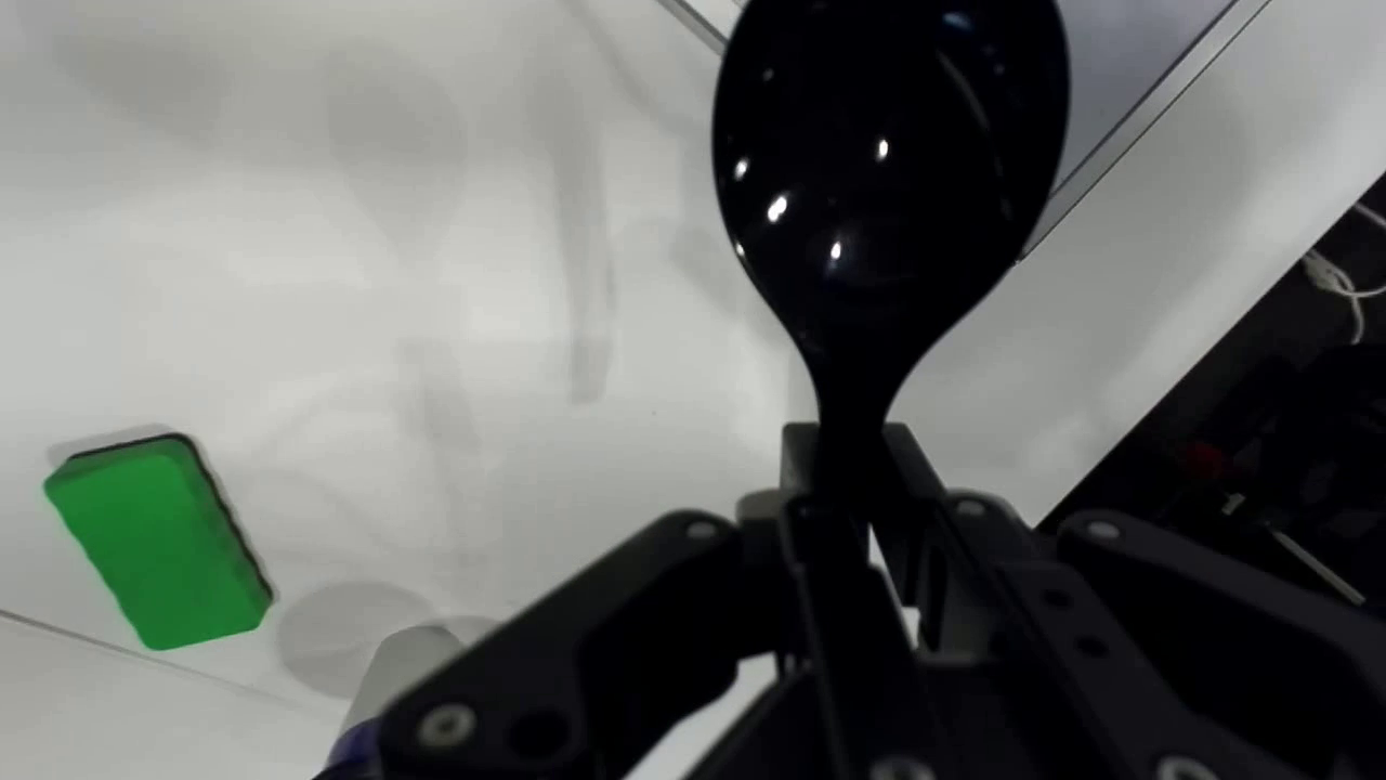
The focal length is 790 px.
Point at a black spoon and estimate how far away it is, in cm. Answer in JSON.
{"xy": [892, 106], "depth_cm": 14.0}
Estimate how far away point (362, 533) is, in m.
0.389
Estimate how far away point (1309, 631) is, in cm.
9.7
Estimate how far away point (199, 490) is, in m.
0.356
